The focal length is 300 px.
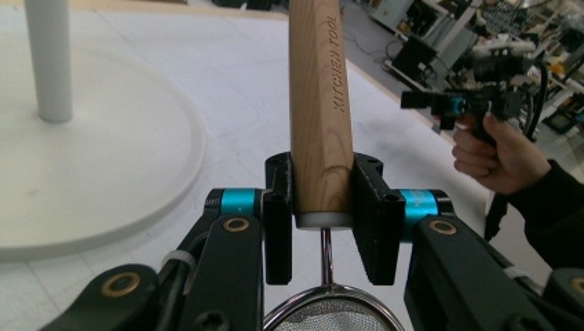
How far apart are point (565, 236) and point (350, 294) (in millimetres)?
400

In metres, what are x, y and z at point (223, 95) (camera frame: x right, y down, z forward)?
(-0.077, -0.078, 0.336)

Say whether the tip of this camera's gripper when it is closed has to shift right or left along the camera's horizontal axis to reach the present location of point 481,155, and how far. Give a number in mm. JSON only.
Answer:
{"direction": "right", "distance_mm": 227}

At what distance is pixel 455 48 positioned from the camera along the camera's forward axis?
3033 millimetres

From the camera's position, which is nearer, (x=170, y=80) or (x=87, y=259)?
(x=87, y=259)

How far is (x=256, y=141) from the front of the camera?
1.003 feet

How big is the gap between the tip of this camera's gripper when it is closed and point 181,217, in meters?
0.132

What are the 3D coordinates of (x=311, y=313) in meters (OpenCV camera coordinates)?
(0.005, 0.041, 0.082)

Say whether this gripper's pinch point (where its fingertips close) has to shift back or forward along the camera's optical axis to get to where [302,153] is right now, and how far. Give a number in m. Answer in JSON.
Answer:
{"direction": "back", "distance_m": 0.027}

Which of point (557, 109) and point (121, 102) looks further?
point (557, 109)

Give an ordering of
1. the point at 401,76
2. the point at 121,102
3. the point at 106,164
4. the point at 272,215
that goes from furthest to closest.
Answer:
1. the point at 401,76
2. the point at 121,102
3. the point at 106,164
4. the point at 272,215

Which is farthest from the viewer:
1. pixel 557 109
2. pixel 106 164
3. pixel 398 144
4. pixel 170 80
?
pixel 557 109

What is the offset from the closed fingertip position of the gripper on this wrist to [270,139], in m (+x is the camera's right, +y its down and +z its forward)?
(-0.032, -0.034, 0.204)

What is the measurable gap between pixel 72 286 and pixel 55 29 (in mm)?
141

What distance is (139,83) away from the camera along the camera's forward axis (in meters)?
0.269

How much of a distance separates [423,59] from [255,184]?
3106mm

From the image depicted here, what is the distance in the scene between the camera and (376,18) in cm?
452.0

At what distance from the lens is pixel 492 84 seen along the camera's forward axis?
35.4 cm

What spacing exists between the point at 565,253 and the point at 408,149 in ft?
0.717

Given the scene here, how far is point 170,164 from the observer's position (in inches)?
8.74

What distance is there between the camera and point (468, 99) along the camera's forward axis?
35.9 centimetres

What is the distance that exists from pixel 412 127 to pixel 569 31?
420.6 cm

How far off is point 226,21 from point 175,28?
12.0 cm

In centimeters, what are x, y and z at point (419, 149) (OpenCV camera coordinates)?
(20.1, -2.5, 47.3)

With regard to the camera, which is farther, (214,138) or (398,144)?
(398,144)

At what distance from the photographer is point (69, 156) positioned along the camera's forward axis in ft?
0.627

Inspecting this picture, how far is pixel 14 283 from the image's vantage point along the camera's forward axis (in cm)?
14.5
